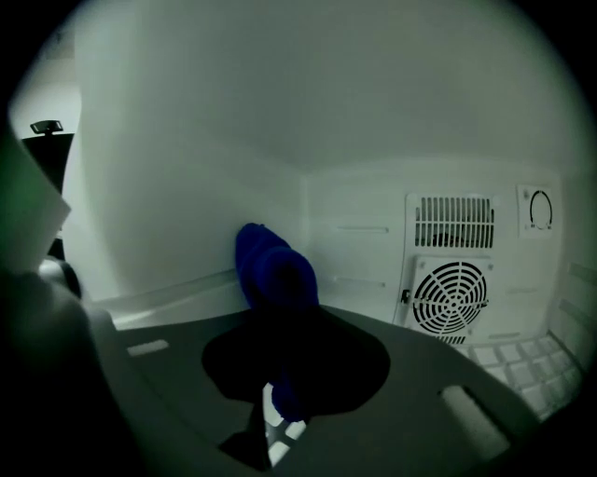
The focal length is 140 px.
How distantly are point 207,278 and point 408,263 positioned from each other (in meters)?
0.174

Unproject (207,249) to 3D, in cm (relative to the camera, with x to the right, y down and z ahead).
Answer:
(-6.3, 0.9, 8.5)

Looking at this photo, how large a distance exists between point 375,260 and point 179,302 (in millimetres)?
169

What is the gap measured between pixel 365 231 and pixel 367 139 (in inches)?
3.41

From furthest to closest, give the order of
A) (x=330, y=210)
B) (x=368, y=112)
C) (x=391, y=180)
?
(x=330, y=210) → (x=391, y=180) → (x=368, y=112)

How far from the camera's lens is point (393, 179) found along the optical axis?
118 mm

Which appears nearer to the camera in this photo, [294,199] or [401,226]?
[401,226]

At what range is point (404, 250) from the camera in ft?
0.394

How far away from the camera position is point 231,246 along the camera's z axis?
0.355ft

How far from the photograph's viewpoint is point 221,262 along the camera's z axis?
0.094 meters

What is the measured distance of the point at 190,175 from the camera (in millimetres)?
72

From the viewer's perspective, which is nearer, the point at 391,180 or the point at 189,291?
the point at 189,291

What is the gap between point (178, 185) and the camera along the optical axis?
67mm

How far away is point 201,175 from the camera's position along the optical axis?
0.078 meters

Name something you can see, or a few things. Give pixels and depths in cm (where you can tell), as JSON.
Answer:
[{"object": "round fan grille", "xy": [450, 297]}, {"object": "bunched dark blue cloth", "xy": [275, 271], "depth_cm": 9.5}]

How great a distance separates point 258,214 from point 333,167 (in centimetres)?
9.5

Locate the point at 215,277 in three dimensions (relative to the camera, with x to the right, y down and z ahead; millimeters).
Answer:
(-61, 30, 90)

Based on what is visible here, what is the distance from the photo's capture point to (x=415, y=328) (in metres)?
0.108
